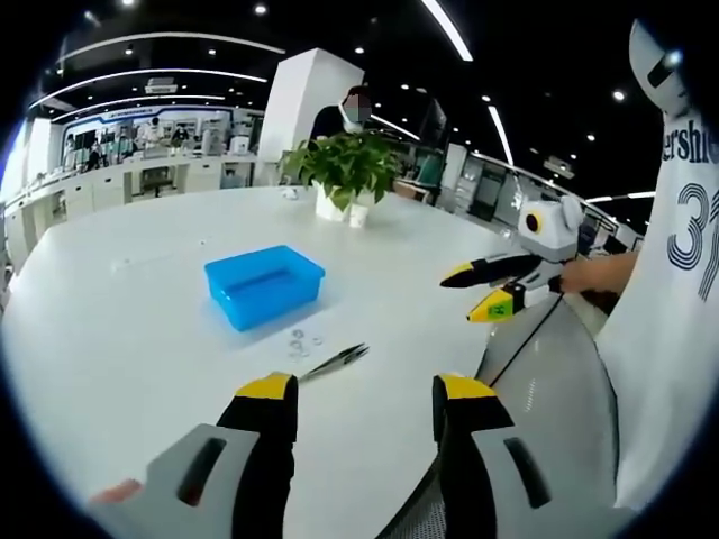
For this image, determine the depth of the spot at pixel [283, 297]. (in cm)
Approximately 32.7 centimeters.
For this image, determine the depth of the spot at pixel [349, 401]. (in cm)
Approximately 23.7 centimeters.
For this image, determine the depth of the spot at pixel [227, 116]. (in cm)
Approximately 403.1 centimeters.
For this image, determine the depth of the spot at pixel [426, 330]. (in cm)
Approximately 38.4 centimeters.
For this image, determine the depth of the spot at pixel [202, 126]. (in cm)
Approximately 388.0 centimeters.
